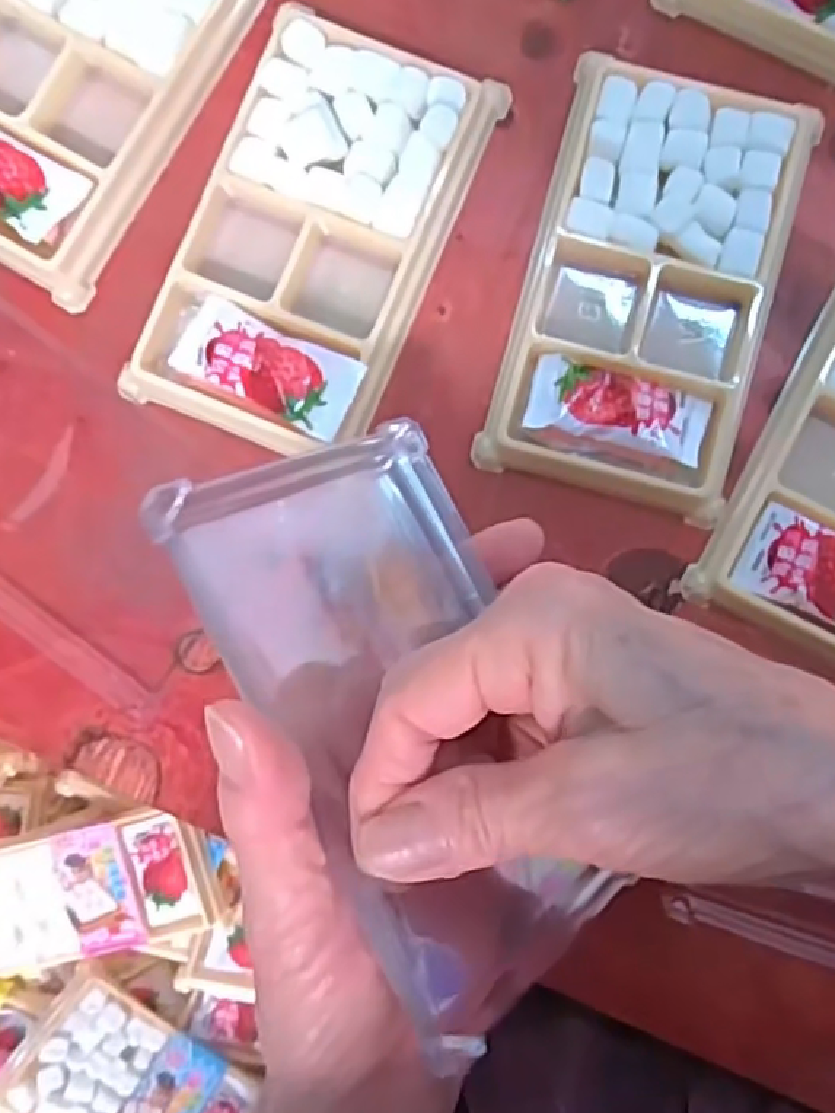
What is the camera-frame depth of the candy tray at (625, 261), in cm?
27.5
